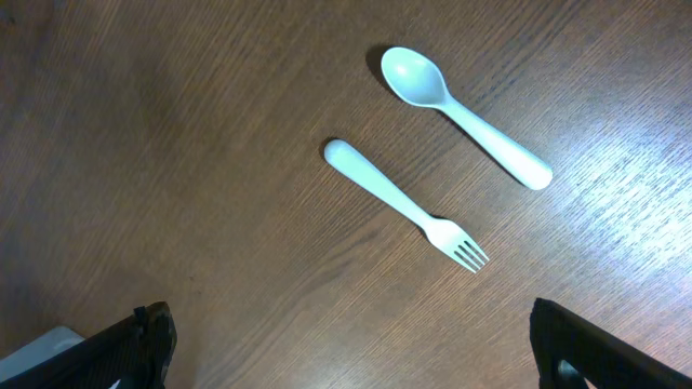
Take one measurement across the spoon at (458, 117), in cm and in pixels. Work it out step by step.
True span ≈ 15.8 cm
Opposite edges: (386, 53), (538, 189)
Span in pixels = √((538 − 386)² + (189 − 53)²) = 204 px
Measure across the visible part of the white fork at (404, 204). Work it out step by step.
True span ≈ 17.0 cm
Opposite edges: (326, 145), (484, 264)
Span in pixels = √((484 − 326)² + (264 − 145)²) = 198 px
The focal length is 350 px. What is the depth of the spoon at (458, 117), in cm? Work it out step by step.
Depth = focal length × true span / span in pixels = 350 × 15.8 / 204 = 27.1 cm
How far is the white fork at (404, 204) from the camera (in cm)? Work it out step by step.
Depth = focal length × true span / span in pixels = 350 × 17.0 / 198 = 30.1 cm
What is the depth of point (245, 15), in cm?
26.8
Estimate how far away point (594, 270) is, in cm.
29.5
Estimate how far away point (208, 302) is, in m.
0.34
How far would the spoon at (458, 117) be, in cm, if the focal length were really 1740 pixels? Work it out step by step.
Depth = focal length × true span / span in pixels = 1740 × 15.8 / 204 = 134.8 cm
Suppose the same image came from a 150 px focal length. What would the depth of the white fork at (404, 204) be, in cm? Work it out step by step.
Depth = focal length × true span / span in pixels = 150 × 17.0 / 198 = 12.9 cm
